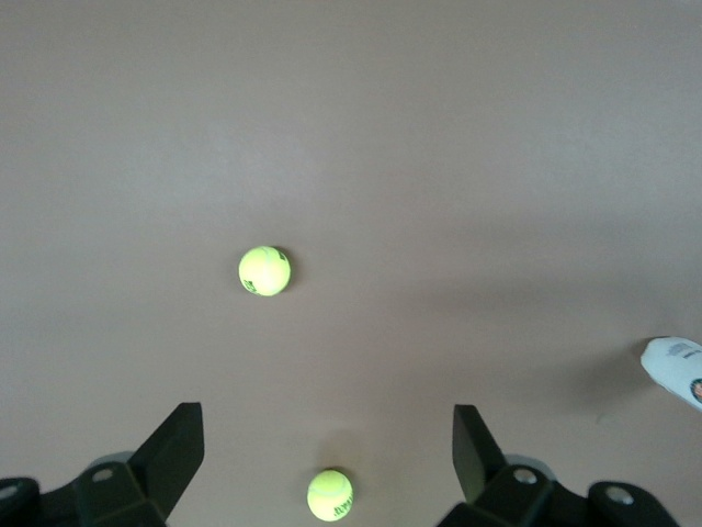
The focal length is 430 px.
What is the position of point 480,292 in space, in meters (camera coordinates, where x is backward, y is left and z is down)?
(-0.611, -0.182, 0.035)

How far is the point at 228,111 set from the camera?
58.0 centimetres

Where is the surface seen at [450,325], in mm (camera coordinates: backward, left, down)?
(-620, -140, 83)

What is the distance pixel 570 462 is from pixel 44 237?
0.862 metres

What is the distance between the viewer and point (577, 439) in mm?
645

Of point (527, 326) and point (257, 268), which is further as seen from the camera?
point (527, 326)

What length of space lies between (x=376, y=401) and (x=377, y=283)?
0.182 m

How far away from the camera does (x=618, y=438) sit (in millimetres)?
642

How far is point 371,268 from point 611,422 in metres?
0.434

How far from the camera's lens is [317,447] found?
661 millimetres

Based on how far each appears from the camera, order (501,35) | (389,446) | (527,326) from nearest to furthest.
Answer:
(501,35) < (527,326) < (389,446)

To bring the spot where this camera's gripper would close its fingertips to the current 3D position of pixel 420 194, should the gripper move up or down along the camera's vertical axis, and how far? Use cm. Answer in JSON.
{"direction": "up", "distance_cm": 16.4}

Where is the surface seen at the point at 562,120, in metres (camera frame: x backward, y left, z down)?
(-0.567, -0.279, -0.199)

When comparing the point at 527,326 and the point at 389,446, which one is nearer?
the point at 527,326

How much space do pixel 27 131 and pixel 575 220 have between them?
30.60 inches

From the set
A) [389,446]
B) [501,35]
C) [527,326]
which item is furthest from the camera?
[389,446]

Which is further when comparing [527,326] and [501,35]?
[527,326]

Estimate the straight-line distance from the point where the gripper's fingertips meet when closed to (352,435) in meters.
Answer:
0.529

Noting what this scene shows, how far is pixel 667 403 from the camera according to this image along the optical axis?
630 millimetres

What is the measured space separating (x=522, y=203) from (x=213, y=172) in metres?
0.433

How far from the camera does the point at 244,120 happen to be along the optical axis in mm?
581

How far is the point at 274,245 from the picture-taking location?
0.610 m

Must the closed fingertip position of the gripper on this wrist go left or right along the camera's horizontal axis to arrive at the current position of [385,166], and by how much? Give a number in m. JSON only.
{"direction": "right", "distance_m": 0.053}

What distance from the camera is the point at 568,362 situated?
62.4cm

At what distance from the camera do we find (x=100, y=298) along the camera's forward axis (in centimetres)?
63.1

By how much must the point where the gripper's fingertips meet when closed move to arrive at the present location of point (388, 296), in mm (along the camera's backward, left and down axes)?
(-452, -60, -21)

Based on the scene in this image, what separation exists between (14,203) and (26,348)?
0.724 feet
